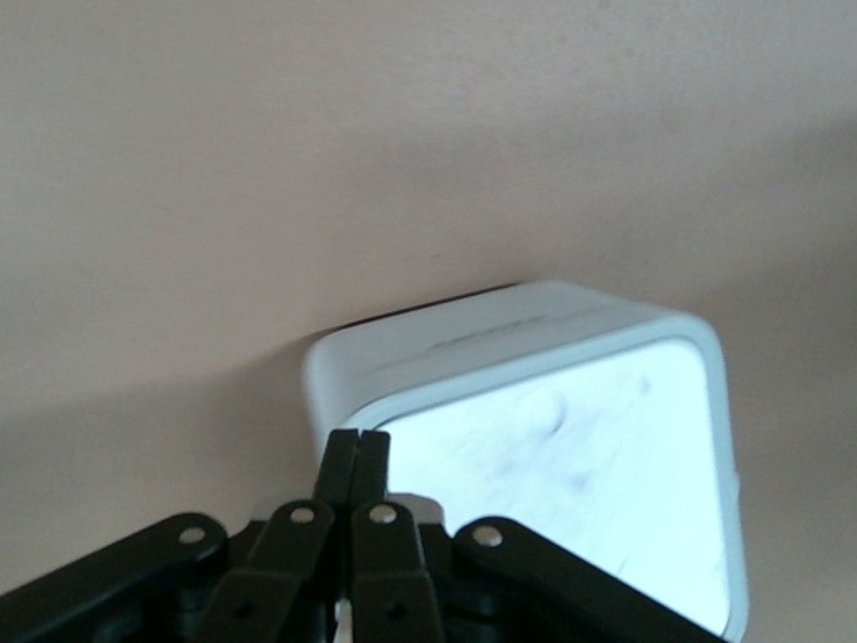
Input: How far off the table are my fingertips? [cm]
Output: 15.3
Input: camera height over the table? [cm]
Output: 30.6
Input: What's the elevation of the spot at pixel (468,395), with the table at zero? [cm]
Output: 11.5
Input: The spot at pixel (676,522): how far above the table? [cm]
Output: 11.5
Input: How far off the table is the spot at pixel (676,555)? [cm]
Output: 11.5
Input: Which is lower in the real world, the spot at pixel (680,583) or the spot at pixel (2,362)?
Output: spot at pixel (2,362)
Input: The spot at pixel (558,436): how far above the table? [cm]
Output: 11.5
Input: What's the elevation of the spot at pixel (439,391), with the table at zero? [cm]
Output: 11.4
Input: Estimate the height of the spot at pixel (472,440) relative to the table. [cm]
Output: 11.5
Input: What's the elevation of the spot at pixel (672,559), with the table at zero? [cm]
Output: 11.6
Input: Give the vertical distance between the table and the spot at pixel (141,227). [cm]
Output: 0.0
